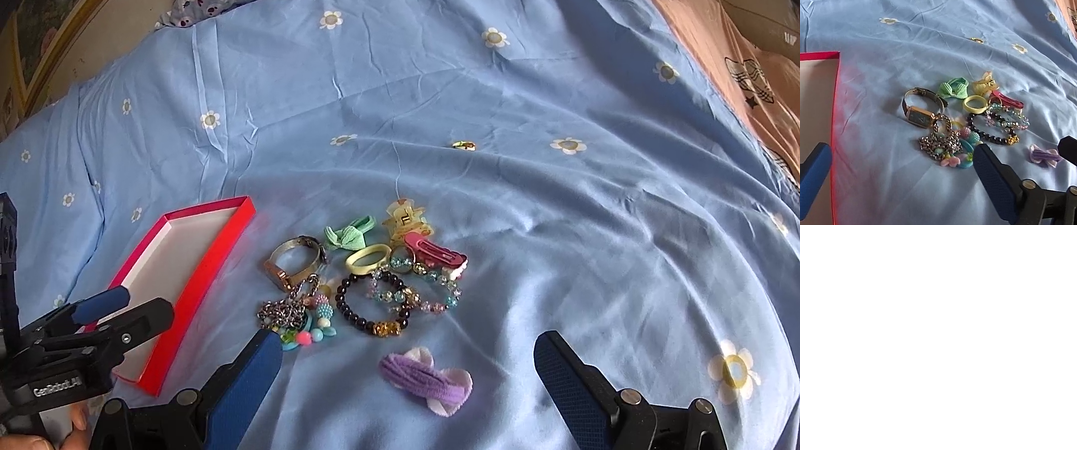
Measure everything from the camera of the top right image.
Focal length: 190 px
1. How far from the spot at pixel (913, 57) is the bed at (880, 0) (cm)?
approx 23.8 centimeters
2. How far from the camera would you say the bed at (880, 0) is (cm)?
About 40.6 centimeters.
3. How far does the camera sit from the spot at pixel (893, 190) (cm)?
The spot at pixel (893, 190) sits about 17.0 centimeters away.
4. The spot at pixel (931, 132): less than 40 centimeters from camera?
yes
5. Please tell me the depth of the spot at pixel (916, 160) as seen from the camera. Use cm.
Close to 19.9 centimeters.
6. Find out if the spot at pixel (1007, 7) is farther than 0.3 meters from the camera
yes
